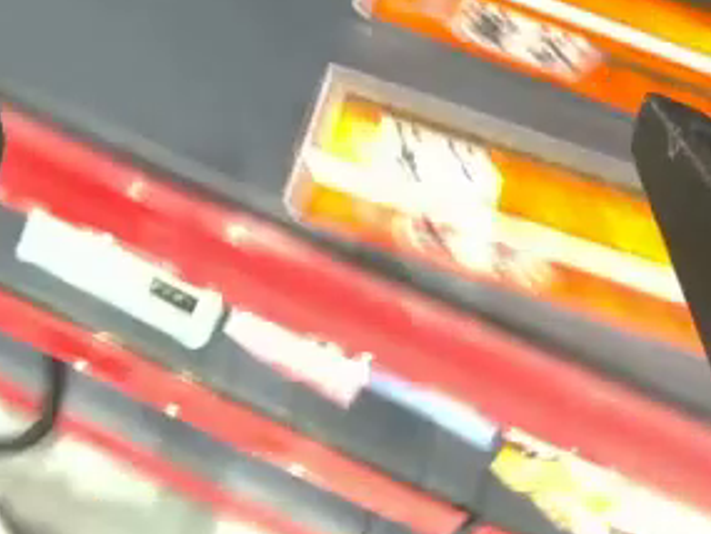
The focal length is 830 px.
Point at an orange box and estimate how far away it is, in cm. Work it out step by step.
Location: (432, 180)
Edge pixels: (489, 279), (537, 132)
Size in pixels = sqrt((537 - 489)**2 + (279 - 132)**2) = 155 px
Actual size ~ 5.2 cm
Distance from the camera = focal length * actual size / size in pixels = 830 * 5.2 / 155 = 27.8 cm
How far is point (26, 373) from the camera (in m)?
1.023
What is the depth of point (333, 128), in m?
0.262
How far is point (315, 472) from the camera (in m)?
0.688
